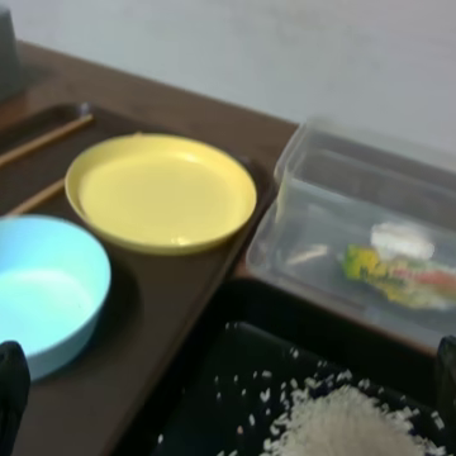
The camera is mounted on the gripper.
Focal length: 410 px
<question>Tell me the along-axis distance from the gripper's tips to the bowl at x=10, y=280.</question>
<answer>The gripper's remaining advance to be level with the bowl at x=10, y=280 is 0.184 metres.</answer>
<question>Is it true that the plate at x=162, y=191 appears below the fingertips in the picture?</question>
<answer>No.</answer>
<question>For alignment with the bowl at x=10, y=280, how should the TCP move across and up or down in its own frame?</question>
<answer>Aligning the claw with the bowl at x=10, y=280 in the gripper frame takes 0.156 metres left and 0.090 metres down.</answer>
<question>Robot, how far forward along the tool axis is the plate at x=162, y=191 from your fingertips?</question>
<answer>The forward distance from the fingertips along the tool axis to the plate at x=162, y=191 is 0.325 metres.</answer>
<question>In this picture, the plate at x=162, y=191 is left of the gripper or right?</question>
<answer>The lateral correction needed for the plate at x=162, y=191 is to the left.</answer>
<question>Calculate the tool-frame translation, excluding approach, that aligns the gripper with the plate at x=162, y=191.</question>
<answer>The in-plane displacement from the gripper axis to the plate at x=162, y=191 amounts to 0.063 metres left and 0.072 metres down.</answer>
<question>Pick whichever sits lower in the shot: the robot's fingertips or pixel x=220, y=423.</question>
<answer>Pixel x=220, y=423 is lower in the shot.</answer>
